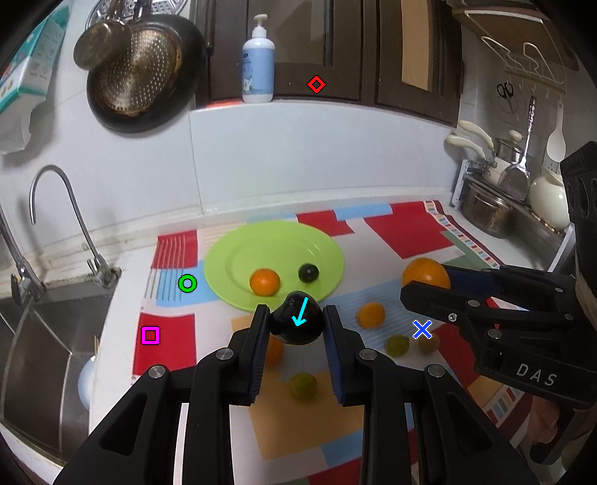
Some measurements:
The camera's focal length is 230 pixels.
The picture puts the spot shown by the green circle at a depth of 33 cm.
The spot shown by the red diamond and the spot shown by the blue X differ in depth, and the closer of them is the spot shown by the blue X.
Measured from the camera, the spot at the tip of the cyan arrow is 11 cm away.
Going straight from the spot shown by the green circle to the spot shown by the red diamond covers 47 cm.
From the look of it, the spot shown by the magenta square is 24 cm from the camera.
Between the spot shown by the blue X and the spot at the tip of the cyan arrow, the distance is 24 cm.
